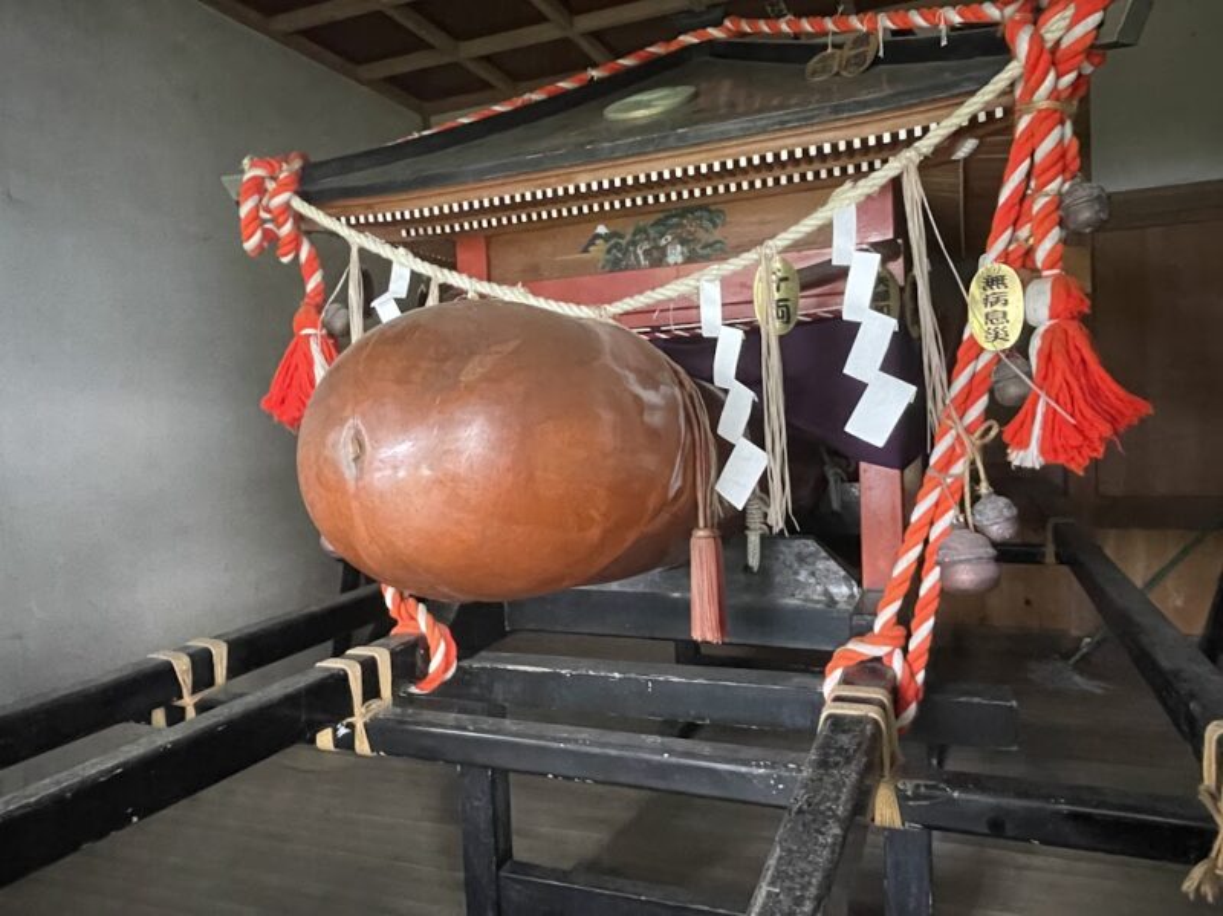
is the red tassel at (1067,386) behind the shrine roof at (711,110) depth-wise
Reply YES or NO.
NO

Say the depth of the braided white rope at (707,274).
171.6cm

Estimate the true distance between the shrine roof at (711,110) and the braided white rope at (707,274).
33.6cm

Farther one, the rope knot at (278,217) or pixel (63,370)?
Pixel (63,370)

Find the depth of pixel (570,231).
218.0cm

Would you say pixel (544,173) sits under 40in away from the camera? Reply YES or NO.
NO

